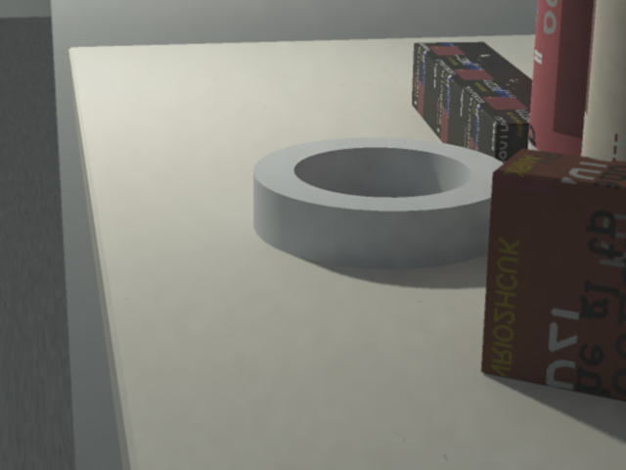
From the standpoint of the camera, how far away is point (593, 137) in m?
0.464

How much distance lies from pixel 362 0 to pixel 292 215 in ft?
1.813

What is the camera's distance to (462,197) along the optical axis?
529 millimetres

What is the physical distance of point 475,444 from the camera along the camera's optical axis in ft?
1.257

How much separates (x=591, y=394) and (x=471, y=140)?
9.39 inches

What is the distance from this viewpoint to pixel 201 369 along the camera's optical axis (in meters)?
0.429

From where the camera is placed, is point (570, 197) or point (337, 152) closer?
point (570, 197)

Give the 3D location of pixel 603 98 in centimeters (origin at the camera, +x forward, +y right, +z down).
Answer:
(45.4, 10.0, -4.7)

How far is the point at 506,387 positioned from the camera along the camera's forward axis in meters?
0.419

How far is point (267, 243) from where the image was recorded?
1.790 feet

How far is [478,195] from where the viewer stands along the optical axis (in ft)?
1.744

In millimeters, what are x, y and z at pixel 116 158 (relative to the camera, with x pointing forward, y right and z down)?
(665, -99, -39)

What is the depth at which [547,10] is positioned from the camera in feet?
1.706

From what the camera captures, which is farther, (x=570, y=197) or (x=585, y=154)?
(x=585, y=154)

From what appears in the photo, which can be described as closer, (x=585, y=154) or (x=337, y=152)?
(x=585, y=154)

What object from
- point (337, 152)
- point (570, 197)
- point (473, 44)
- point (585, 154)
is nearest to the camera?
point (570, 197)

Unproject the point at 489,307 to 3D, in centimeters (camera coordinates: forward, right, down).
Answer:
(42.0, 5.6, 2.3)

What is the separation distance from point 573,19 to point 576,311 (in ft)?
0.482

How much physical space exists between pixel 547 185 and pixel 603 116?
0.069 metres

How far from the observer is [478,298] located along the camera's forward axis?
0.491m

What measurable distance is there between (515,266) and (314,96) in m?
0.403

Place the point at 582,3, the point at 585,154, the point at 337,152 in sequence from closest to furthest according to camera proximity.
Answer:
the point at 585,154
the point at 582,3
the point at 337,152

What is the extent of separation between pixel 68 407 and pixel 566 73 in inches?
57.82
